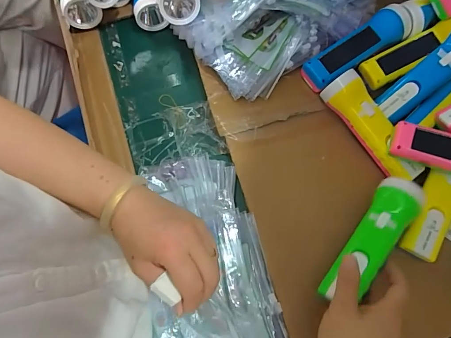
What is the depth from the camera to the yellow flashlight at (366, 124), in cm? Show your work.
Edge pixels: (334, 80), (413, 179)
True span parallel to the image plane ~ 16.6 cm
Span in pixels = sqrt((413 - 334)**2 + (179 - 80)**2) = 127 px
Focal length ~ 330 px
Depth = focal length * true span / span in pixels = 330 * 16.6 / 127 = 43.1 cm
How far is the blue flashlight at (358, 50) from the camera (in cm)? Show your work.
Edge pixels: (303, 77), (429, 3)
True span parallel to the image plane ~ 20.9 cm
Span in pixels = sqrt((429 - 303)**2 + (77 - 3)**2) = 146 px
Depth = focal length * true span / span in pixels = 330 * 20.9 / 146 = 47.2 cm
